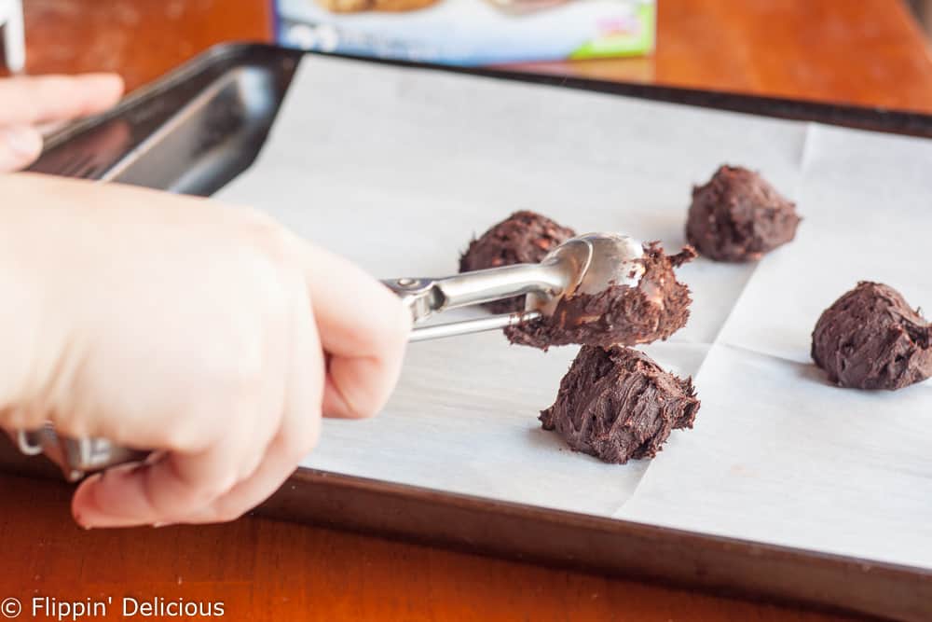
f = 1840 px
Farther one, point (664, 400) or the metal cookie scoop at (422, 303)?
Point (664, 400).
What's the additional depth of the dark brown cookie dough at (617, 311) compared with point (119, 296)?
13 cm.
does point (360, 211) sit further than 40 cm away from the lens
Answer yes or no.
Yes.
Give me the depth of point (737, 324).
61 cm.
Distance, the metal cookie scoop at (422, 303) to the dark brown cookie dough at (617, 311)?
8 cm.
